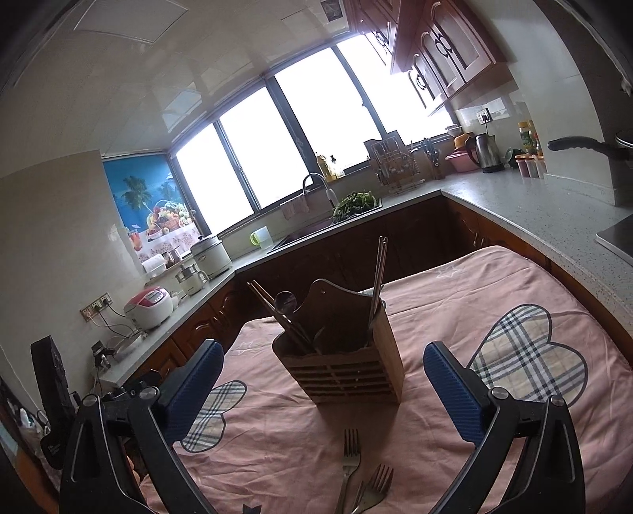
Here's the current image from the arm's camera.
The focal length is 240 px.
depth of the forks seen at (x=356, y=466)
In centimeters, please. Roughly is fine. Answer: The camera sees the forks seen at (x=356, y=466) at a depth of 22 cm.
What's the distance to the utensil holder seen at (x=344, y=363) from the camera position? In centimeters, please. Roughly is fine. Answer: Relative to the camera, the utensil holder seen at (x=344, y=363) sits at a depth of 28 cm.
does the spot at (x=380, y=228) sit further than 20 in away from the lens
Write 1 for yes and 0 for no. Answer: 1
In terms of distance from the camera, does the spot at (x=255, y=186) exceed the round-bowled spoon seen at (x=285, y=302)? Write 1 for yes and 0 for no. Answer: 1
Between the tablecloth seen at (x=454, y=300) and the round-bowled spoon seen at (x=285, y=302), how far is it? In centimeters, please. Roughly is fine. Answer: Straight-line distance, the round-bowled spoon seen at (x=285, y=302) to the tablecloth seen at (x=454, y=300): 32 cm.
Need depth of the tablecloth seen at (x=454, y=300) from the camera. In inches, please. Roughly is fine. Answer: In this image, the depth of the tablecloth seen at (x=454, y=300) is roughly 17 in.
